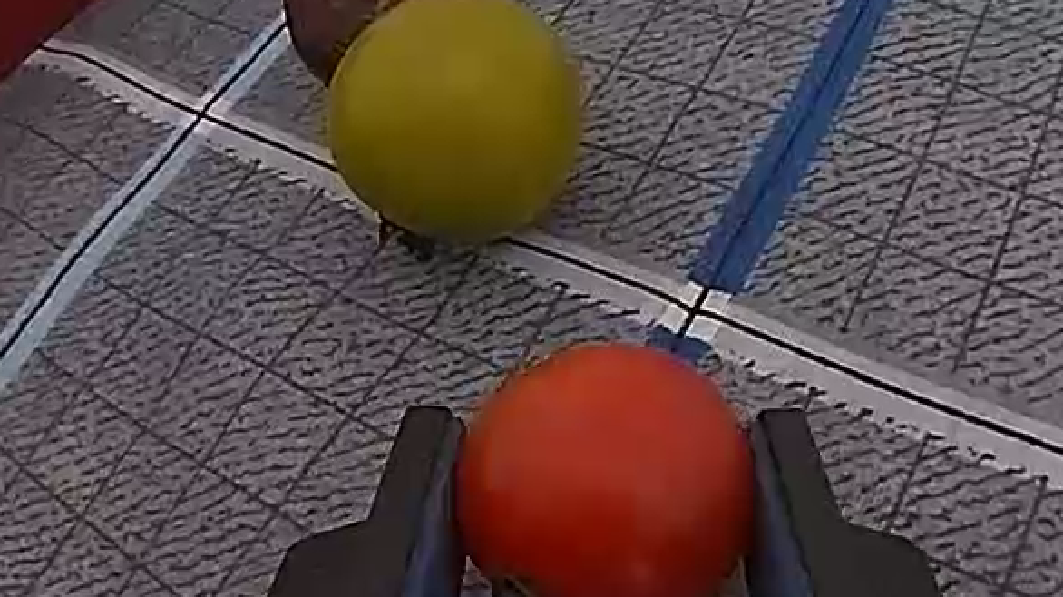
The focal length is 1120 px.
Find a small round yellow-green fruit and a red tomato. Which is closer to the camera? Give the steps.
Small round yellow-green fruit: at (450, 107), depth: about 14.9 cm
Red tomato: at (603, 476), depth: about 10.2 cm
Depths: 10.2 < 14.9
Closer to the camera: red tomato
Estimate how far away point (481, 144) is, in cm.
15.0
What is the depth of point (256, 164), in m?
0.189
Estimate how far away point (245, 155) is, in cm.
19.1
